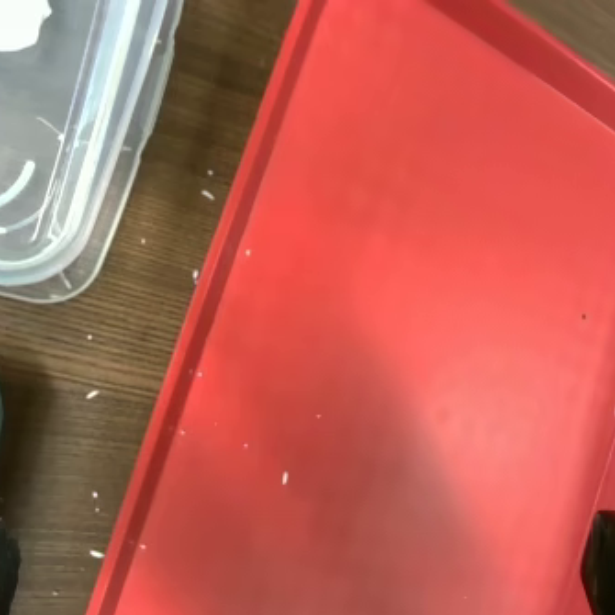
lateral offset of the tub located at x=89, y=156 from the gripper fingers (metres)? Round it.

About 0.08m left.

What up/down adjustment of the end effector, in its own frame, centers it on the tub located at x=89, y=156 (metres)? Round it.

Just 0.03m up.

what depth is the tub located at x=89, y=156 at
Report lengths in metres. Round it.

It's about 0.23m away.

